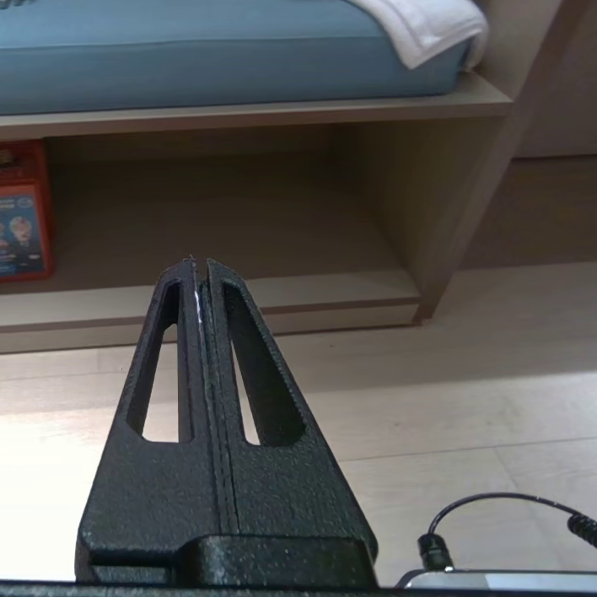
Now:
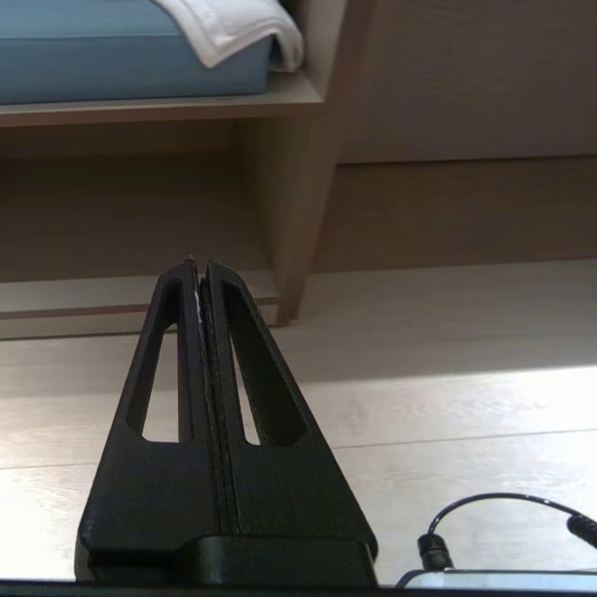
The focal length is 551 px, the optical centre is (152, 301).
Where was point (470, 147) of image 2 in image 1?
[564, 143]
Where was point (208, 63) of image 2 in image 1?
[411, 64]
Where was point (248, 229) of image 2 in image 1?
[371, 229]
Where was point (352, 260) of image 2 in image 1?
[468, 257]
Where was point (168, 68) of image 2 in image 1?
[364, 69]
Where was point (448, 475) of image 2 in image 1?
out of view
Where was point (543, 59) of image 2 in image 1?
out of view
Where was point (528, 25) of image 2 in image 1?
out of view
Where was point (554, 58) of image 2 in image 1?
out of view
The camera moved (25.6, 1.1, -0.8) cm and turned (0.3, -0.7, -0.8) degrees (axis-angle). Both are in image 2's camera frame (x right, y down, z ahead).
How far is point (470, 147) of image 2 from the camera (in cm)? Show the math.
Match in image 1: (564, 143)
Lens distortion: small
Without the rotation = (564, 143) rotated by (-0.3, 0.7, 0.8) degrees = (576, 151)
Disparity in x = 576 − 470 = 106 px
Pixels from centre = 576 − 152 = 424 px
Depth = (focal length × move right − pixels from centre × move ahead) ÷ disparity = (551 × 25.6 − 424 × (-0.8)) ÷ 106 = (14105.6 − (-339.2)) ÷ 106 = 14444.8 ÷ 106 = 136.3 cm
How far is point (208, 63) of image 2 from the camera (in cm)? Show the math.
Match in image 1: (411, 64)
Lens distortion: small
Without the rotation = (411, 64) rotated by (-0.3, 0.7, 0.8) degrees = (422, 70)
Disparity in x = 422 − 208 = 214 px
Pixels from centre = 422 − 152 = 270 px
Depth = (focal length × move right − pixels from centre × move ahead) ÷ disparity = (551 × 25.6 − 270 × (-0.8)) ÷ 214 = (14105.6 − (-216)) ÷ 214 = 14321.6 ÷ 214 = 66.9 cm
